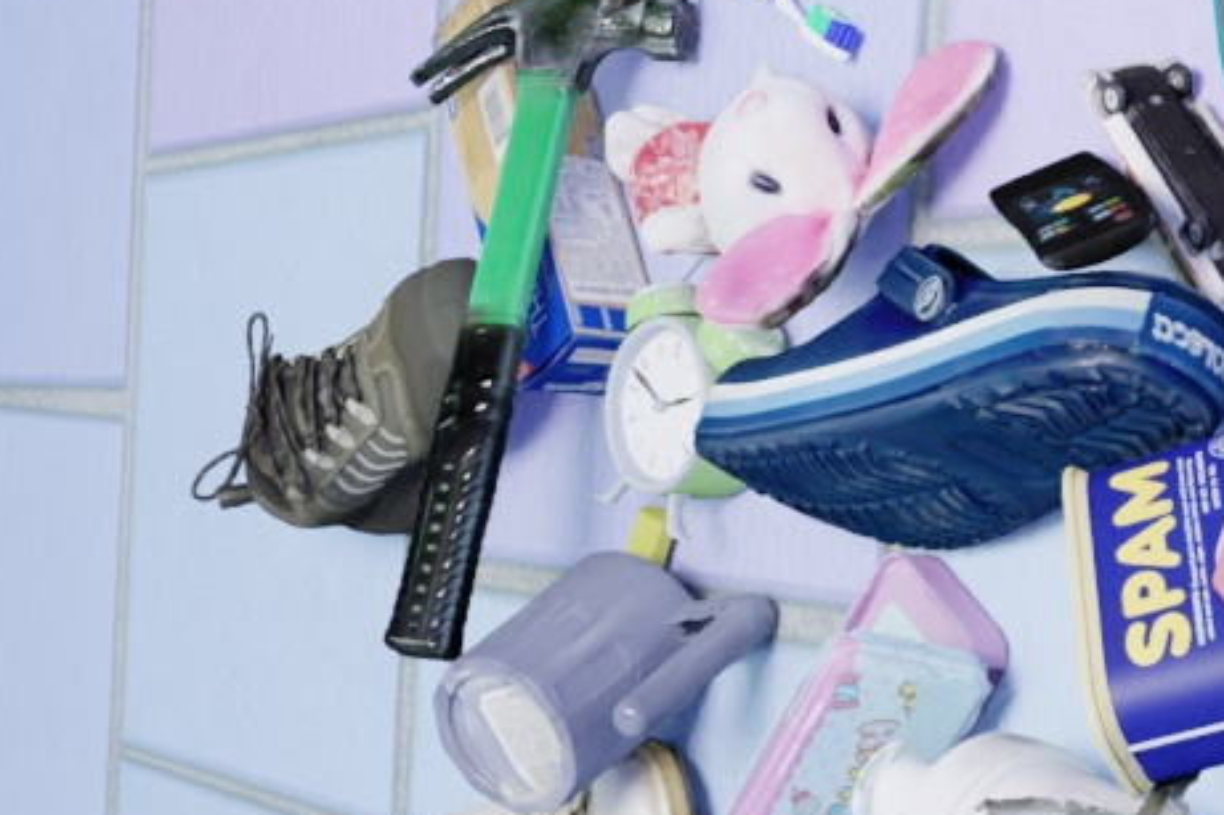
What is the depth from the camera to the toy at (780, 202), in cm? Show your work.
Edges: (614, 165), (1000, 54)
Actual size parallel to the image plane ≈ 16.6 cm
Size in pixels = √((1000 − 614)² + (165 − 54)²) = 402 px
Focal length ≈ 2440 px
Distance from the camera = focal length × actual size / size in pixels = 2440 × 16.6 / 402 = 100.8 cm
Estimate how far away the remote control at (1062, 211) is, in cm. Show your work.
Edges: (1021, 237), (1139, 185)
Actual size parallel to the image plane ≈ 4.5 cm
Size in pixels = √((1139 − 1021)² + (237 − 185)²) = 129 px
Distance from the camera = focal length × actual size / size in pixels = 2440 × 4.5 / 129 = 85.1 cm
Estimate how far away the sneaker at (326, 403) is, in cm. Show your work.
Edges: (444, 259), (375, 534)
Actual size parallel to the image plane ≈ 14.3 cm
Size in pixels = √((444 − 375)² + (534 − 259)²) = 284 px
Distance from the camera = focal length × actual size / size in pixels = 2440 × 14.3 / 284 = 122.9 cm
